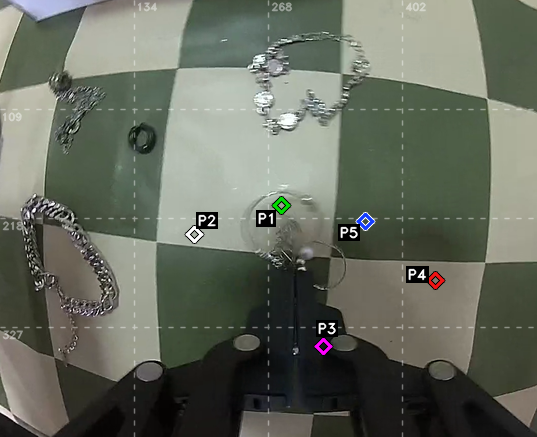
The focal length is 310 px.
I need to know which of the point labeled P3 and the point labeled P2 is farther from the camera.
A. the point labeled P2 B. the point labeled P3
A. the point labeled P2
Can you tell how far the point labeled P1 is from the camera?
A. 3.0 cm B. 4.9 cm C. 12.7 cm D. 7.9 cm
C. 12.7 cm
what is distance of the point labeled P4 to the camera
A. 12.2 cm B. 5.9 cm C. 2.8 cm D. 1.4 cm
A. 12.2 cm
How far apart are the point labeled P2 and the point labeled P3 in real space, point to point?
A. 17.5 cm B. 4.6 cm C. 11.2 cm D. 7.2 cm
D. 7.2 cm
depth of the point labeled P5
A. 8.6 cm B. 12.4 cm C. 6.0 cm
B. 12.4 cm
